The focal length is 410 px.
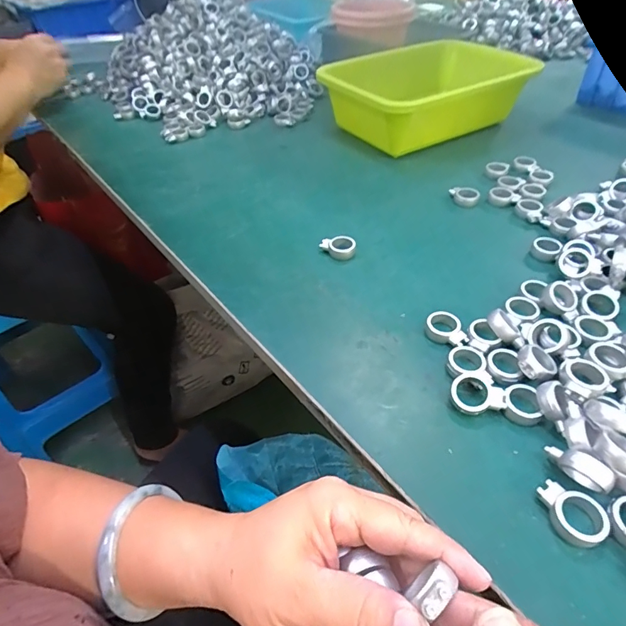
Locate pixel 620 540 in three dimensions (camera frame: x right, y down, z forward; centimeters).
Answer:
(15.9, 11.7, 21.4)

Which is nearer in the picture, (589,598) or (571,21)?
(589,598)

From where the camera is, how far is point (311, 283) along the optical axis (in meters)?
0.367

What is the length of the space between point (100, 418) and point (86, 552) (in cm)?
89.6

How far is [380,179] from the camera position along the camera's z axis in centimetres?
50.4

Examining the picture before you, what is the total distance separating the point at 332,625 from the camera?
0.167 m

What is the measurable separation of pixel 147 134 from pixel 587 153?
1.974ft

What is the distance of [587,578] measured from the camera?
0.672 ft

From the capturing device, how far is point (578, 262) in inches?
14.49

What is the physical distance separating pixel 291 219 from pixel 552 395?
0.294 meters

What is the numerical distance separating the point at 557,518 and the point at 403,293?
191 mm

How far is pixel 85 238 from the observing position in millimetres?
811

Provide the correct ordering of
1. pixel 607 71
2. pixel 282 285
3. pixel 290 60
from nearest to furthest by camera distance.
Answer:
pixel 282 285 → pixel 607 71 → pixel 290 60

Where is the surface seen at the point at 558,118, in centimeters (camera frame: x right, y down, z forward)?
(35.3, -28.0, 59.6)

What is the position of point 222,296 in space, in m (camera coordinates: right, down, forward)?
(-0.080, -0.014, 0.363)

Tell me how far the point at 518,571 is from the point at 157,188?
0.501 m

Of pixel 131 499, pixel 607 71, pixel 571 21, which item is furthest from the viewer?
pixel 571 21

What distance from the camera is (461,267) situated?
1.239 ft

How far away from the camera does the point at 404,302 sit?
0.346m

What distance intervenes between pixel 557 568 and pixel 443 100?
47.6cm

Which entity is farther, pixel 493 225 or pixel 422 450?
pixel 493 225

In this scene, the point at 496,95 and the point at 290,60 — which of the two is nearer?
the point at 496,95

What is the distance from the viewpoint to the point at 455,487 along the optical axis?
0.781 ft
